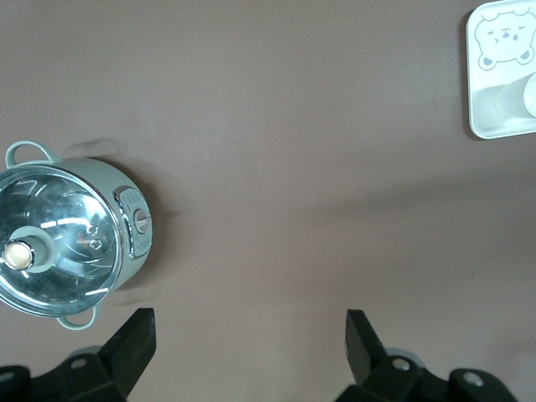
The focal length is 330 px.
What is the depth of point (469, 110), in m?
0.57
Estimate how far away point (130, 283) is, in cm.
64.6
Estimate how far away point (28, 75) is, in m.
0.58
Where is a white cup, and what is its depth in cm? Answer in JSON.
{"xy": [516, 96], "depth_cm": 50.7}
